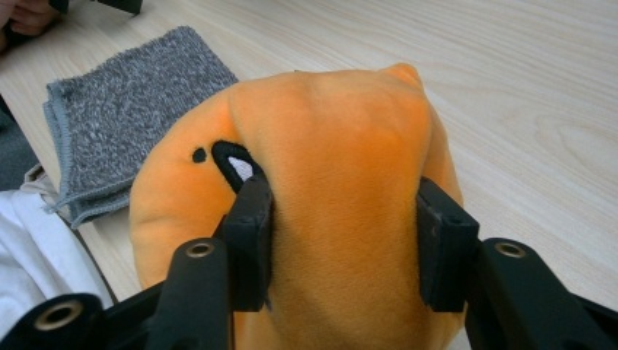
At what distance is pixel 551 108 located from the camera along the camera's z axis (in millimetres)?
206

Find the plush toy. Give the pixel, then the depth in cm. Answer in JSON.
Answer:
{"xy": [335, 131], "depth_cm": 8.7}

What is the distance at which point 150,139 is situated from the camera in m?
0.217

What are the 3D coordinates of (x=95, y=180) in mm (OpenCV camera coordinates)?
(-135, 3, 199)

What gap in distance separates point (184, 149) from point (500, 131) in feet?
0.626

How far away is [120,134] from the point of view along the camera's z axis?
224mm

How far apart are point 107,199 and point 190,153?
11.7cm

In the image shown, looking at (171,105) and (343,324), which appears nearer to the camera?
(343,324)

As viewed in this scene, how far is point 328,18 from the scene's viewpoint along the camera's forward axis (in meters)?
0.288

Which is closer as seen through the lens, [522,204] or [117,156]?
[522,204]

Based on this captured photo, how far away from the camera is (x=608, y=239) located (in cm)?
16.1

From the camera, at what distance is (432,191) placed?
0.087 metres

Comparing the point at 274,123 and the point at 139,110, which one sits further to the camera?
the point at 139,110

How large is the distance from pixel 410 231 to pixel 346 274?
21 mm

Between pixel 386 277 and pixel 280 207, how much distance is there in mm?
33

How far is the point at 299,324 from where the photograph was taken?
3.24 inches

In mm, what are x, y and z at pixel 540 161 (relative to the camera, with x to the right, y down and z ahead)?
(138, -8, 188)

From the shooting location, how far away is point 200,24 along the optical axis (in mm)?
312
